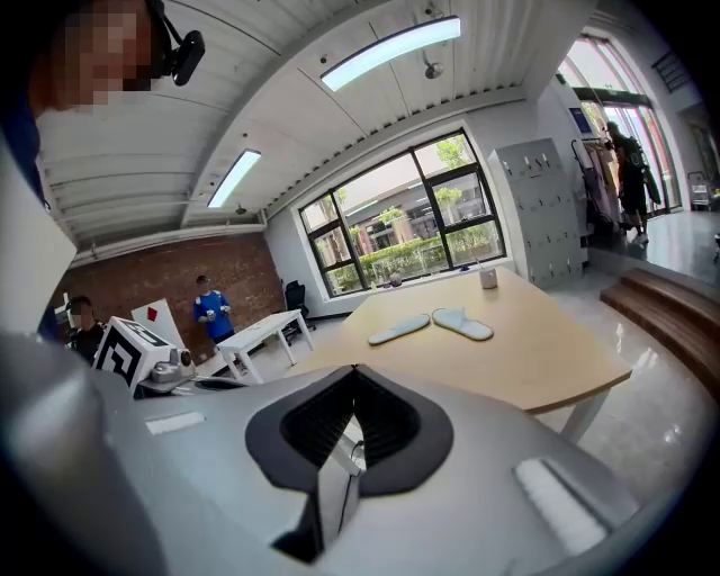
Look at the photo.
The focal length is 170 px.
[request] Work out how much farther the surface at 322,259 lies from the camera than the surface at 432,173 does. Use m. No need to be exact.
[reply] 1.3 m
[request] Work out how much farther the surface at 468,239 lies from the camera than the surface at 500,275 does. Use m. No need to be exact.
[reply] 1.6 m
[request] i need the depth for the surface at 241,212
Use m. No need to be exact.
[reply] 2.3 m
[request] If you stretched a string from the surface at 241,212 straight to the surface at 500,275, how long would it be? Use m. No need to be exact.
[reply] 3.2 m
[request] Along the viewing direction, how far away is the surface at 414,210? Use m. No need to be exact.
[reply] 2.6 m
